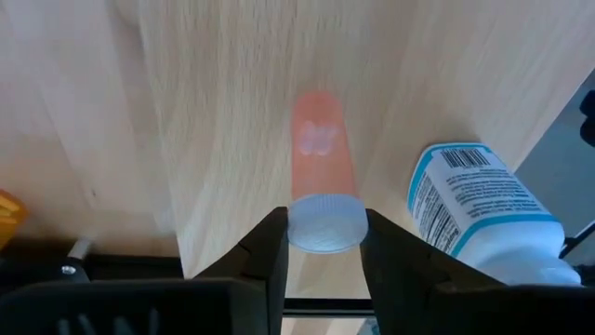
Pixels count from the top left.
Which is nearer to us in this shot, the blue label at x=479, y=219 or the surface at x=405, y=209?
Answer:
The closer one is the blue label at x=479, y=219.
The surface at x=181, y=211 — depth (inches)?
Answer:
About 7.1 inches from the camera.
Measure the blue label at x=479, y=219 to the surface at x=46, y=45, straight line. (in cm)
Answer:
22.4 centimeters
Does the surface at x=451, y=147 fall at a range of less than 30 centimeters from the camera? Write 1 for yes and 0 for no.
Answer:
1
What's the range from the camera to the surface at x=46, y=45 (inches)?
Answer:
The depth is 6.2 inches.
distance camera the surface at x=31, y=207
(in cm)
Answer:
Close to 22.8 centimeters.
